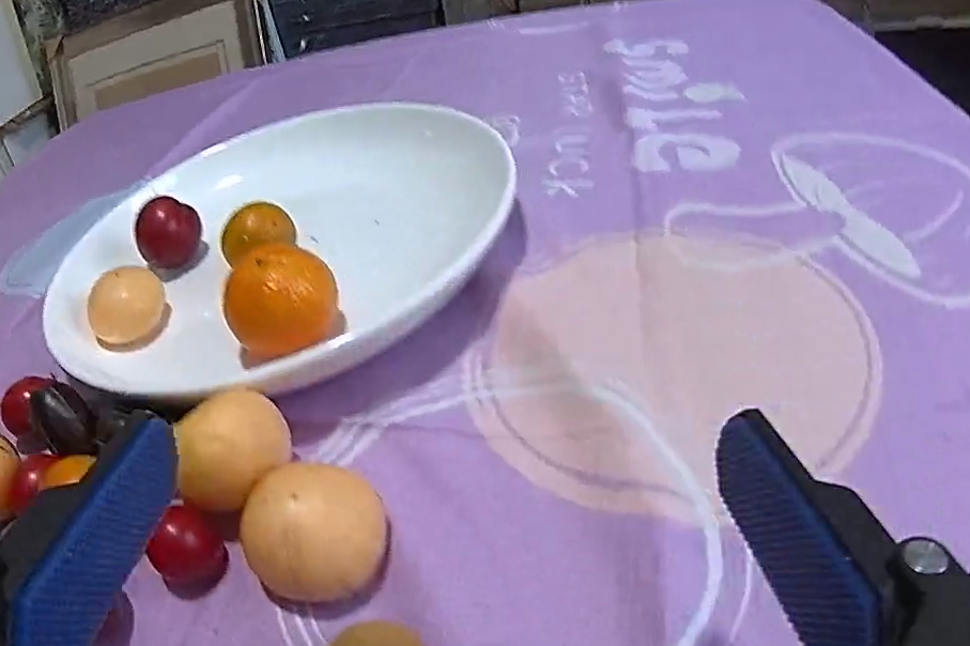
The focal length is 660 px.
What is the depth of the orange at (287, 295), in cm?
27.3
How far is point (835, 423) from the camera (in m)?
0.187
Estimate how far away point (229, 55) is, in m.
1.377
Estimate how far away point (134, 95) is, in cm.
144.6
